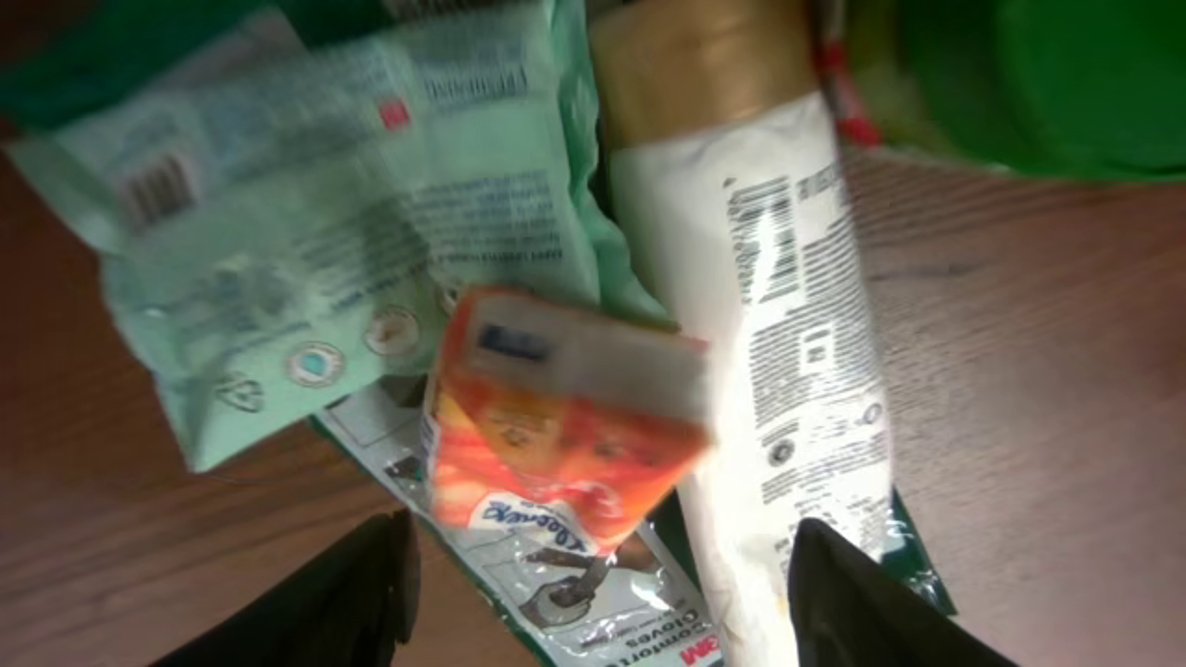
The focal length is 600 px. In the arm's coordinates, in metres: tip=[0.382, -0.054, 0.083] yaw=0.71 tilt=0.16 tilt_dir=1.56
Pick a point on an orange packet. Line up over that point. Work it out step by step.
Orange packet: pixel (566, 404)
Where the gripper would land: (574, 476)
Gap right in the image ≈ -0.001 m
Gap up in the image ≈ 0.016 m
Image right, in the arm's axes = (cos(yaw), sin(yaw)) = (cos(0.71), sin(0.71)) = (0.758, 0.652)
Image up, in the arm's axes = (-sin(yaw), cos(yaw)) = (-0.652, 0.758)
Move = gap right × image right + gap up × image up = -0.001 × (0.758, 0.652) + 0.016 × (-0.652, 0.758) = (-0.011, 0.011) m
New position = tip + move = (0.382, -0.054) + (-0.011, 0.011) = (0.371, -0.043) m
Distance to move = √((-0.011)² + 0.011²) = 0.016 m
Lined up before the move (within 0.02 m)? 0.016 < 0.02, so yes
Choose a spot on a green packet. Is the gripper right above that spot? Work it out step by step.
Green packet: pixel (293, 197)
Where the gripper would land: (574, 476)
Gap right in the image ≈ -0.054 m
Gap up in the image ≈ 0.051 m
Image right, in the arm's axes = (cos(yaw), sin(yaw)) = (cos(0.71), sin(0.71)) = (0.758, 0.652)
Image up, in the arm's axes = (-sin(yaw), cos(yaw)) = (-0.652, 0.758)
Move = gap right × image right + gap up × image up = -0.054 × (0.758, 0.652) + 0.051 × (-0.652, 0.758) = (-0.074, 0.003) m
New position = tip + move = (0.382, -0.054) + (-0.074, 0.003) = (0.308, -0.051) m
Distance to move = √((-0.074)² + 0.003²) = 0.074 m
Lined up (within 0.02 m)? 0.074 ≥ 0.02, so no
